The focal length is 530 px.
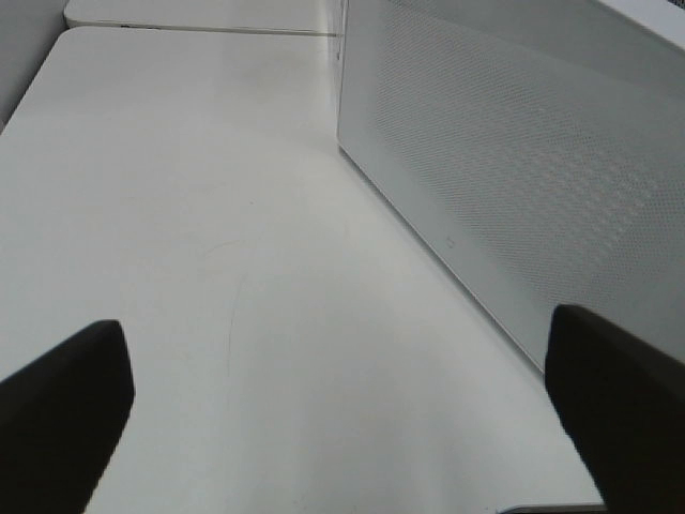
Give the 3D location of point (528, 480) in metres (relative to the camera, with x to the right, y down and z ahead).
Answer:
(0.121, 0.159, 0.343)

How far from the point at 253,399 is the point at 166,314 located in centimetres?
10.0

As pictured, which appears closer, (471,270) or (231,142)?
(471,270)

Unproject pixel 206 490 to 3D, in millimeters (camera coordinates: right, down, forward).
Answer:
(-83, 159, 329)

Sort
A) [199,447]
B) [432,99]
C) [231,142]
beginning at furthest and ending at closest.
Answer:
[231,142]
[432,99]
[199,447]

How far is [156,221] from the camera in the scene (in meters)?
0.474

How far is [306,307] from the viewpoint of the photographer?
421 millimetres

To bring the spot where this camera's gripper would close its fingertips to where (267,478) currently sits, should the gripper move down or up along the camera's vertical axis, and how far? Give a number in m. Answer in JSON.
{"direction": "down", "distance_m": 0.122}

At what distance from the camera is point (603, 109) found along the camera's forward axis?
0.886ft

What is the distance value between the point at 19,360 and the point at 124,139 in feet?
0.818

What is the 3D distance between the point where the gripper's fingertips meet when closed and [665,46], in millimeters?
212

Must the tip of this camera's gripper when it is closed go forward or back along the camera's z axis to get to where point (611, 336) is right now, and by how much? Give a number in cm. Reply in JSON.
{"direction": "back", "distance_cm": 1.9}

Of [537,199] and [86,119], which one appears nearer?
[537,199]

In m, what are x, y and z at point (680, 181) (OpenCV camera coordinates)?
(0.157, -0.024, 0.247)

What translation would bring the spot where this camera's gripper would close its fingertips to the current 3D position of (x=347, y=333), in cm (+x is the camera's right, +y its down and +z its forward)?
(0.5, 4.5, 28.7)

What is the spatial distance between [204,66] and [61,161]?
0.686 ft

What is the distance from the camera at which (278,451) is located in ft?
1.137

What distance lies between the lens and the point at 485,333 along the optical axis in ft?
1.359

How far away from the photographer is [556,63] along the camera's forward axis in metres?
0.285

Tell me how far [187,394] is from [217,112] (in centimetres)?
32.6

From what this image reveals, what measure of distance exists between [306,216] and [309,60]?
26.7cm

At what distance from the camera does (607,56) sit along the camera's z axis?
257 mm

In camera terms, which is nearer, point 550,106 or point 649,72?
point 649,72

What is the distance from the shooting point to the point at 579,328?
0.354 ft

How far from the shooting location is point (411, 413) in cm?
36.8

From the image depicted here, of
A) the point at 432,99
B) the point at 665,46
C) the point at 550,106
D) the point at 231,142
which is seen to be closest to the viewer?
the point at 665,46

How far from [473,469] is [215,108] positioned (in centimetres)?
44.1
